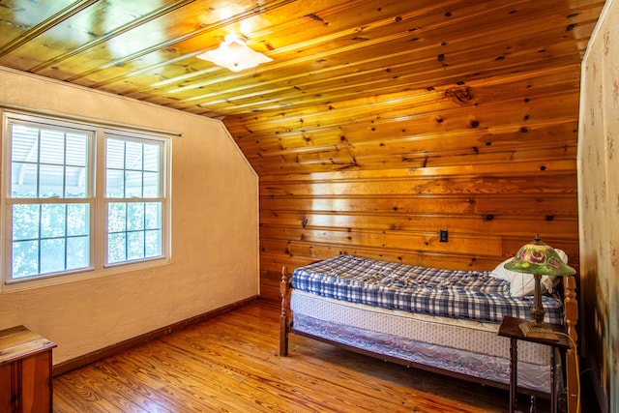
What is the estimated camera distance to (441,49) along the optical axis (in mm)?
2135

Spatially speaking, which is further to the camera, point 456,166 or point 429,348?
point 456,166

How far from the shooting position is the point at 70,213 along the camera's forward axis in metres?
2.86

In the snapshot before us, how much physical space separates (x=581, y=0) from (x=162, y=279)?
12.5 ft

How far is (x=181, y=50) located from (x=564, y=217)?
129 inches

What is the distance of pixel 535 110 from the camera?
2.60 m

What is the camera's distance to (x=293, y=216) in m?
4.49

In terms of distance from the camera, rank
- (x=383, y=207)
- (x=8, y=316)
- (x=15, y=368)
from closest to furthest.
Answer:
(x=15, y=368), (x=8, y=316), (x=383, y=207)

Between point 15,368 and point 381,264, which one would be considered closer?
point 15,368

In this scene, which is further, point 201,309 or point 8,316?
point 201,309

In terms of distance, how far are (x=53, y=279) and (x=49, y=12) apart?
1.99 metres

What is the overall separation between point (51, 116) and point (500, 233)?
3974mm

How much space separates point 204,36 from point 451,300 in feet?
7.68

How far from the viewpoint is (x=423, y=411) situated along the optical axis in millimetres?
2213

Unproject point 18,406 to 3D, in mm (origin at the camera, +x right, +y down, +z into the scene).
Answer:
(-1740, 1199, 2031)

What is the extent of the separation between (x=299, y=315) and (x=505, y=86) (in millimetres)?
2483

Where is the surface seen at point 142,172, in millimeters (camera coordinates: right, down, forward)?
(-1678, -340, 3412)

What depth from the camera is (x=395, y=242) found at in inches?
148

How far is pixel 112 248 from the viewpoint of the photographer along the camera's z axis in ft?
10.3

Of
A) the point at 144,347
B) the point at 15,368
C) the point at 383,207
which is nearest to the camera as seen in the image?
the point at 15,368

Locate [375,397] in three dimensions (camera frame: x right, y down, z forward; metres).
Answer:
(0.46, 1.34, 2.38)

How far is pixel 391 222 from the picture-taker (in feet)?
12.4

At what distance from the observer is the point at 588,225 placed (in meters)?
2.45
